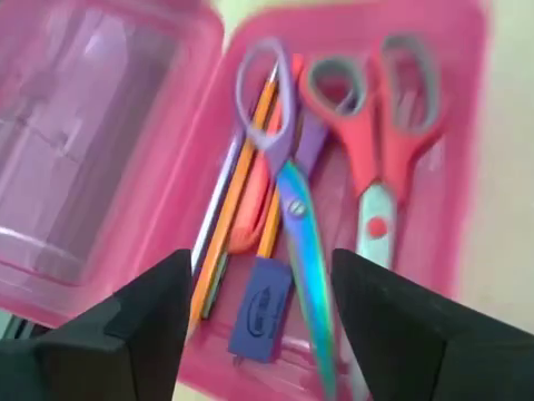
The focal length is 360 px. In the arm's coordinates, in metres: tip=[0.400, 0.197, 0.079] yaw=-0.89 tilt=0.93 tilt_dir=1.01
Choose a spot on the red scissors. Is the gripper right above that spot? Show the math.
Red scissors: pixel (385, 149)
Spot straight below the gripper: (316, 314)
Gap right in the image ≈ 0.046 m
Gap up in the image ≈ 0.076 m
Image right, in the arm's axes = (cos(yaw), sin(yaw)) = (cos(-0.89), sin(-0.89)) = (0.629, -0.777)
Image up, in the arm's axes = (-sin(yaw), cos(yaw)) = (0.777, 0.629)
Move = gap right * image right + gap up * image up = 0.046 * (0.629, -0.777) + 0.076 * (0.777, 0.629) = (0.088, 0.012) m
New position = tip + move = (0.400, 0.197) + (0.088, 0.012) = (0.488, 0.209) m
Distance to move = sqrt(0.088^2 + 0.012^2) = 0.089 m
Lined up (within 0.02 m)? 0.089 >= 0.02, so no
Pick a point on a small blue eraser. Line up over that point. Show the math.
Small blue eraser: pixel (258, 324)
Spot straight below the gripper: (316, 314)
Gap right in the image ≈ -0.028 m
Gap up in the image ≈ -0.003 m
Image right, in the arm's axes = (cos(yaw), sin(yaw)) = (cos(-0.89), sin(-0.89)) = (0.629, -0.777)
Image up, in the arm's axes = (-sin(yaw), cos(yaw)) = (0.777, 0.629)
Move = gap right * image right + gap up * image up = -0.028 * (0.629, -0.777) + (-0.003) * (0.777, 0.629) = (-0.020, 0.020) m
New position = tip + move = (0.400, 0.197) + (-0.020, 0.020) = (0.380, 0.217) m
Distance to move = sqrt((-0.020)^2 + 0.020^2) = 0.028 m
Lined up already (within 0.02 m)? 0.028 >= 0.02, so no
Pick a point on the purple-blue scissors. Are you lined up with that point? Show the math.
Purple-blue scissors: pixel (290, 168)
Spot straight below the gripper: (316, 314)
Gap right in the image ≈ -0.003 m
Gap up in the image ≈ 0.076 m
Image right, in the arm's axes = (cos(yaw), sin(yaw)) = (cos(-0.89), sin(-0.89)) = (0.629, -0.777)
Image up, in the arm's axes = (-sin(yaw), cos(yaw)) = (0.777, 0.629)
Move = gap right * image right + gap up * image up = -0.003 * (0.629, -0.777) + 0.076 * (0.777, 0.629) = (0.057, 0.050) m
New position = tip + move = (0.400, 0.197) + (0.057, 0.050) = (0.457, 0.247) m
Distance to move = sqrt(0.057^2 + 0.050^2) = 0.076 m
Lined up (within 0.02 m)? 0.076 >= 0.02, so no
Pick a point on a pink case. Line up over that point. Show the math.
Pink case: pixel (43, 187)
Spot straight below the gripper: (316, 314)
Gap right in the image ≈ -0.158 m
Gap up in the image ≈ 0.086 m
Image right, in the arm's axes = (cos(yaw), sin(yaw)) = (cos(-0.89), sin(-0.89)) = (0.629, -0.777)
Image up, in the arm's axes = (-sin(yaw), cos(yaw)) = (0.777, 0.629)
Move = gap right * image right + gap up * image up = -0.158 * (0.629, -0.777) + 0.086 * (0.777, 0.629) = (-0.033, 0.177) m
New position = tip + move = (0.400, 0.197) + (-0.033, 0.177) = (0.367, 0.374) m
Distance to move = sqrt((-0.033)^2 + 0.177^2) = 0.180 m
Lined up already (within 0.02 m)? 0.180 >= 0.02, so no
